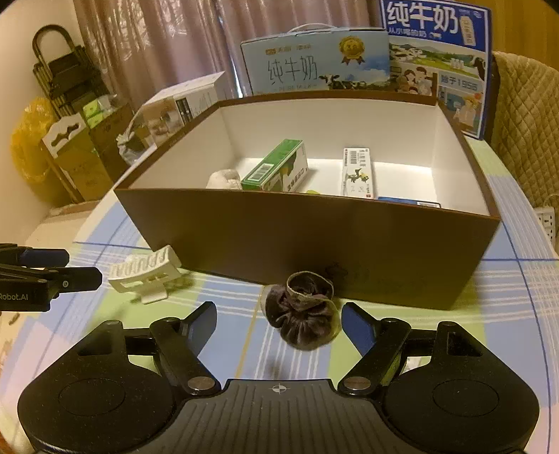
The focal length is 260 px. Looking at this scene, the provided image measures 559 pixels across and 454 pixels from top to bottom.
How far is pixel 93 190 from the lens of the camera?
1.071 metres

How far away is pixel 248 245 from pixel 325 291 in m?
0.077

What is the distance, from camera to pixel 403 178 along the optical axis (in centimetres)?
35.3

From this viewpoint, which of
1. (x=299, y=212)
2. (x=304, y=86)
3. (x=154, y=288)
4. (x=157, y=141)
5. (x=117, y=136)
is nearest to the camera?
(x=299, y=212)

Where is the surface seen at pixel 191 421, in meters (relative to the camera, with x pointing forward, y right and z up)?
(0.041, -0.018, -0.039)

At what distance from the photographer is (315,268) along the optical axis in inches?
8.71

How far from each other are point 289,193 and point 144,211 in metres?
0.162

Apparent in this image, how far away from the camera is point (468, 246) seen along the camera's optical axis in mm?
148

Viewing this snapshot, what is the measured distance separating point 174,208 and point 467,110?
0.536 meters

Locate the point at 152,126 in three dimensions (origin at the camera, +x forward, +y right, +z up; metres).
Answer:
(0.526, -0.286, 0.233)

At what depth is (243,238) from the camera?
0.222m

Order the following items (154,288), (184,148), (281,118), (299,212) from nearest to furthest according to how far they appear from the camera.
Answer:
(299,212), (154,288), (184,148), (281,118)

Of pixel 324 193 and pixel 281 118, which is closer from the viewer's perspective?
pixel 324 193

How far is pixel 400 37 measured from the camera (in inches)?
15.28

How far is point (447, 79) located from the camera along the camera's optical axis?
38.1 cm

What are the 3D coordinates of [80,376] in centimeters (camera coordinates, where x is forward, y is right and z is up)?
(4.6, -5.2, -3.8)

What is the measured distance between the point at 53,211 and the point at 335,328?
5.688 feet

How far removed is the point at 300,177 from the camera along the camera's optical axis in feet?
1.238

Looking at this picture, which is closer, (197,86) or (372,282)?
(372,282)

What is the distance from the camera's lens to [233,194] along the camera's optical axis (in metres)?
0.189

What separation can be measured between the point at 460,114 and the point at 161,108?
623 millimetres

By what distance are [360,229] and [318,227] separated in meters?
0.029

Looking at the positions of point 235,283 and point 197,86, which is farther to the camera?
point 197,86
